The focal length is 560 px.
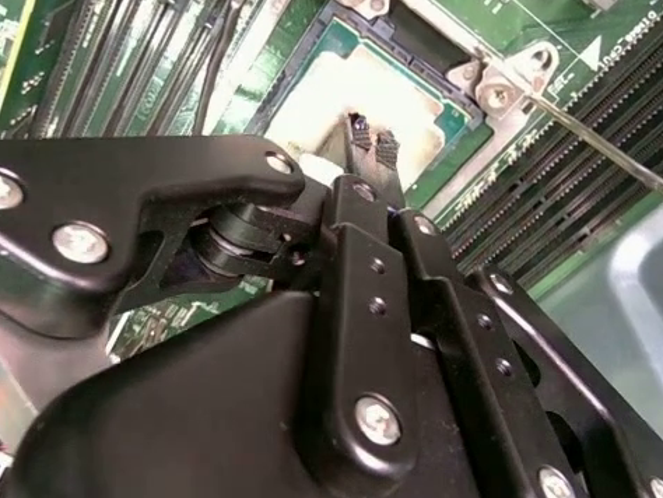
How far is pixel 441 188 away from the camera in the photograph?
0.168 meters

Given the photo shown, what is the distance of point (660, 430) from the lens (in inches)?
5.45

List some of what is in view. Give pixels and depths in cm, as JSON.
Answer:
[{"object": "cpu", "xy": [311, 105], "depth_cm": 14.9}]

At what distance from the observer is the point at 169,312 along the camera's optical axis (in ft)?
0.671

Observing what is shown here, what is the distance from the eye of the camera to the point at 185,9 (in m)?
0.139

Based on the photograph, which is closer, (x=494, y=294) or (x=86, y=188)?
(x=86, y=188)

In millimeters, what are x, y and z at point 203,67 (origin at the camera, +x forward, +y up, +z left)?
(148, 48, 34)

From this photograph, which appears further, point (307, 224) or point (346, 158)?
point (346, 158)

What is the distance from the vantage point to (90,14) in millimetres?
138

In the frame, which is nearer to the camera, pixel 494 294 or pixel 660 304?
pixel 494 294

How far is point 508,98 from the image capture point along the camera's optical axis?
14.7cm

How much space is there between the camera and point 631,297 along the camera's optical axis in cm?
16.8

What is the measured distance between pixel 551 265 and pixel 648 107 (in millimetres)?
56

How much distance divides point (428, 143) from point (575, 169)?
45 mm

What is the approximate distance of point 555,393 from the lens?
110 mm

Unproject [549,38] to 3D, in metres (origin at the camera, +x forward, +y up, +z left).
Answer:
(0.143, 0.053, -0.055)

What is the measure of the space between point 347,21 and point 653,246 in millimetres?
115

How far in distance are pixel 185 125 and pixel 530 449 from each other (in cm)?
12.3
